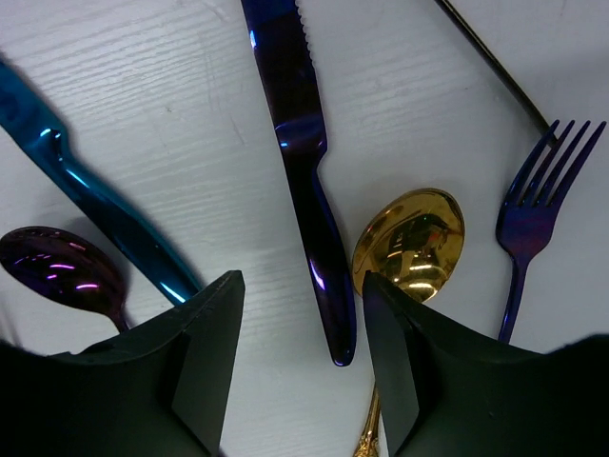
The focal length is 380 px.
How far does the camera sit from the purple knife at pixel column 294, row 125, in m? It's roughly 0.145 metres from the lens.
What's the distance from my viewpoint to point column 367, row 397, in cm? Somewhere near 19.2 centimetres.
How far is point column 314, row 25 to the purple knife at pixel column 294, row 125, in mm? approx 37 millimetres
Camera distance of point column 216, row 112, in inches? The depth is 5.9 inches.
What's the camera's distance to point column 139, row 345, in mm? About 76 millimetres from the camera.
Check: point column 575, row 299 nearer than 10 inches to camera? yes
